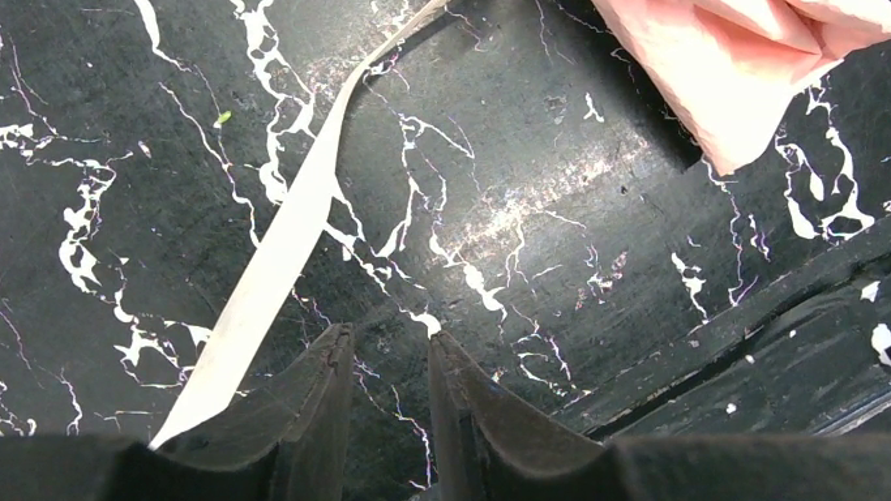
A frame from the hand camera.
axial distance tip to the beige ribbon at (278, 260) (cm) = 10.4
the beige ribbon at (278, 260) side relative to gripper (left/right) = left
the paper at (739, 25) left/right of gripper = right
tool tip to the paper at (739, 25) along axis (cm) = 13.1
